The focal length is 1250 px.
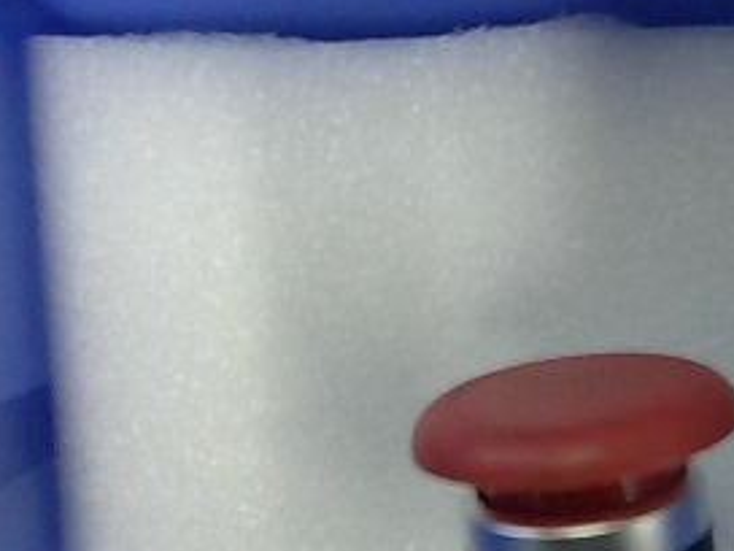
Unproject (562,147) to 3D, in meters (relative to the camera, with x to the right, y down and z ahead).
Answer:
(0.029, -0.019, 0.184)

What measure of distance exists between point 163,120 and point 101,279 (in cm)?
2.6

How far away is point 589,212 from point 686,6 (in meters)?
0.033

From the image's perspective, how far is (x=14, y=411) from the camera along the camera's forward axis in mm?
192

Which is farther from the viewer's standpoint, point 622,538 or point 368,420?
point 368,420

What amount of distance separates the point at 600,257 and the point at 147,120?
0.071 meters

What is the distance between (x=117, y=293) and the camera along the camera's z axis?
0.649ft

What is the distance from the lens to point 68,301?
19.9cm

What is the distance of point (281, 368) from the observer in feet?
0.639

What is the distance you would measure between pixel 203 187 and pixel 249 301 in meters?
0.018

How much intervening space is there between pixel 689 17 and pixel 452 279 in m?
0.053

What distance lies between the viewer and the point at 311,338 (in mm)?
194

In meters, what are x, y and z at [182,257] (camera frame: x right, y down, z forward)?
(-0.028, -0.003, 0.196)

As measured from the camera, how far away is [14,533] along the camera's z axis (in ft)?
0.629

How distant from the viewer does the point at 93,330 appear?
7.83 inches

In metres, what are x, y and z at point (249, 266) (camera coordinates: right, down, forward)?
(-0.017, -0.001, 0.194)

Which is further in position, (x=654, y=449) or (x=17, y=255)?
(x=17, y=255)

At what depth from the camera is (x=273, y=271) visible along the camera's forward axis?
19.3 cm

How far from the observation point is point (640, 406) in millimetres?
134

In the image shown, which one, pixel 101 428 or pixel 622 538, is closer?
pixel 622 538

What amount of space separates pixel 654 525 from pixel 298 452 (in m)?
0.077
